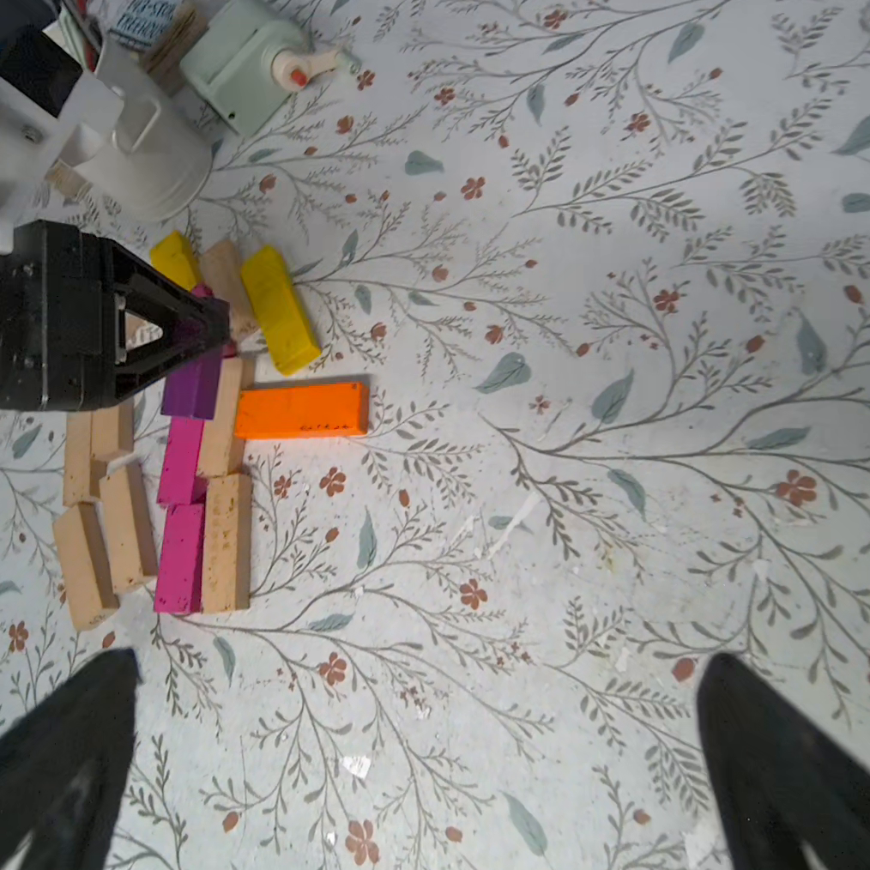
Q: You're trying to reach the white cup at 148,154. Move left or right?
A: left
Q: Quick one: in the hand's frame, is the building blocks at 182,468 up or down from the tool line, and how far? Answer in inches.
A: down: 5.7 in
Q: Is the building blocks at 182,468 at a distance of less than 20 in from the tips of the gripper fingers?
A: yes
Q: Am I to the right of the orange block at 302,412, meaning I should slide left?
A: yes
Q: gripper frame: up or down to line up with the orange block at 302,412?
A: down
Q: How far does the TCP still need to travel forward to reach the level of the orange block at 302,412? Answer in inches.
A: ~9.7 in
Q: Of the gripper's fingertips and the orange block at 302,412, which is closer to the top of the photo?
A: the orange block at 302,412
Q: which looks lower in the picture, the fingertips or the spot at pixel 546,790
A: the spot at pixel 546,790
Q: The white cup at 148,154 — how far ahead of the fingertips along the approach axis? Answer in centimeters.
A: ~38.3 cm
